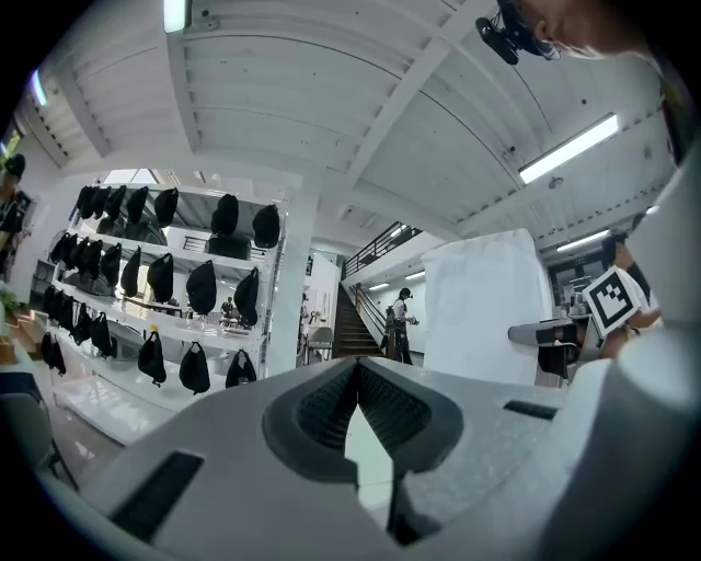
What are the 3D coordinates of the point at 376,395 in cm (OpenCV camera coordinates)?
(1.4, 7.0, 8.5)

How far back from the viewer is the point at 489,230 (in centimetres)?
247.6

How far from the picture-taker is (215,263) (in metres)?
0.713

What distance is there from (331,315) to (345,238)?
3319mm

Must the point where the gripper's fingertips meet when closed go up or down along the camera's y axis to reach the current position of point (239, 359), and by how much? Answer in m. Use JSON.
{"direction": "down", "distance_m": 0.344}

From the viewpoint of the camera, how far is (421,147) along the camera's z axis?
133.1 cm

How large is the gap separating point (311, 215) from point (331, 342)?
6.854 feet

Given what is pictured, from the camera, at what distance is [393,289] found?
5.073 m

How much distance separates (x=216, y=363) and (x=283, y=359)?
7.171 ft

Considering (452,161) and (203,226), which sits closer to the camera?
(203,226)

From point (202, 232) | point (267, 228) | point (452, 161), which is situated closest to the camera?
point (267, 228)

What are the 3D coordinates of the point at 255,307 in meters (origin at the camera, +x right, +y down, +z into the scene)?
(-0.489, 0.153, 0.757)

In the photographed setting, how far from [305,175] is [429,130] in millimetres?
1312

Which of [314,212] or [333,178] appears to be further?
[333,178]

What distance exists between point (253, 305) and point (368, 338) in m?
3.713

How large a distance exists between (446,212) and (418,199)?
53.6cm

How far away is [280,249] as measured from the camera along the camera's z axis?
55.17 inches

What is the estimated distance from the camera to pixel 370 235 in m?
5.355

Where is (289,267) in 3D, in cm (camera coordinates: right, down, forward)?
(-51.9, -7.5, 130.9)

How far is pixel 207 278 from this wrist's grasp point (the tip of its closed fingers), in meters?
0.876

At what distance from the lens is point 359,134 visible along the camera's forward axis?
1.293m

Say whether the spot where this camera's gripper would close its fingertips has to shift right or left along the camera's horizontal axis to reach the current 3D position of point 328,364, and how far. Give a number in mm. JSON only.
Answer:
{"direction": "left", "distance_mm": 24}

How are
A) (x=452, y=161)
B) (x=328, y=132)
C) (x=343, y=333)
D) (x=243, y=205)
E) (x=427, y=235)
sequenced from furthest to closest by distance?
(x=343, y=333) → (x=427, y=235) → (x=452, y=161) → (x=328, y=132) → (x=243, y=205)

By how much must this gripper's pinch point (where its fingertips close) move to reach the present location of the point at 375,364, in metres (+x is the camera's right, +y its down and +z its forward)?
(0.006, 0.002, -0.014)

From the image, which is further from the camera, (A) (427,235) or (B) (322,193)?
(A) (427,235)

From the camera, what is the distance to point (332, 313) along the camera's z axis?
10.657ft

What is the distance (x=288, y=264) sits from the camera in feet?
4.306
